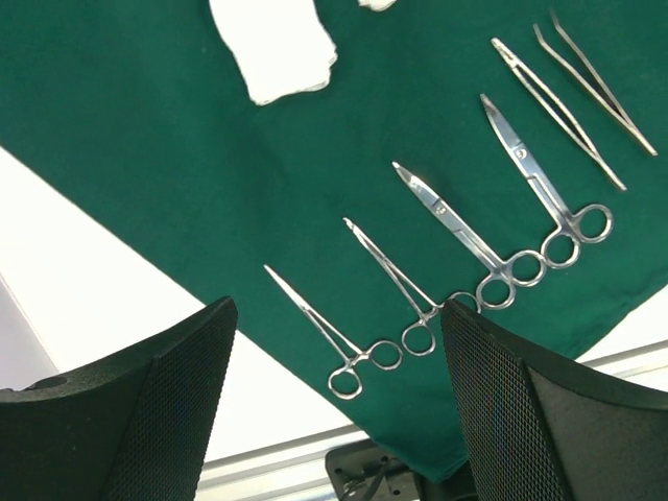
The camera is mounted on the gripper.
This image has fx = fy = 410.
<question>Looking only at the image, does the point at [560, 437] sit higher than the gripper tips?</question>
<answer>Nope.</answer>
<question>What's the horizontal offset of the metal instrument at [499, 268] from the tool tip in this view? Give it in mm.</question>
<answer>That's 113mm right.</answer>
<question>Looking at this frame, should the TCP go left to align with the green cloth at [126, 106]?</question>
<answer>Yep.</answer>
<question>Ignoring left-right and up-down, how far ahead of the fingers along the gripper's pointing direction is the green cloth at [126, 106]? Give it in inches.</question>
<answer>Estimated 5.7in.</answer>
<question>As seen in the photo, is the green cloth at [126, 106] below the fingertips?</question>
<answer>Nope.</answer>
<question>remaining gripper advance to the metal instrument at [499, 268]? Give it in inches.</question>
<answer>3.9in.</answer>
